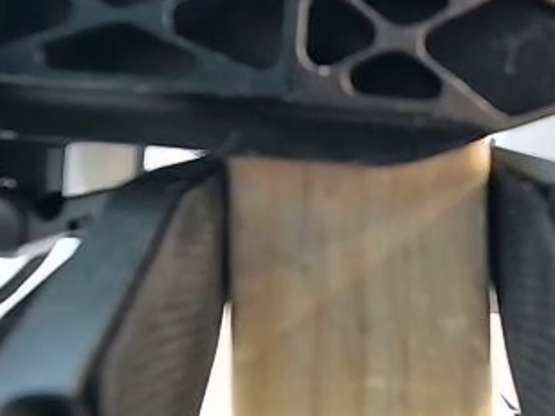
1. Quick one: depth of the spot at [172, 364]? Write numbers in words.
Seven centimetres
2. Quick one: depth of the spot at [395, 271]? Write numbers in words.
Nine centimetres
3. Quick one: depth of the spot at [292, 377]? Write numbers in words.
Nine centimetres
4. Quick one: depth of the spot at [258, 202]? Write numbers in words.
Nine centimetres
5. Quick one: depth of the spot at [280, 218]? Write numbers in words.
Nine centimetres
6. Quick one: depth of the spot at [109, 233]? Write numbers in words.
Seven centimetres
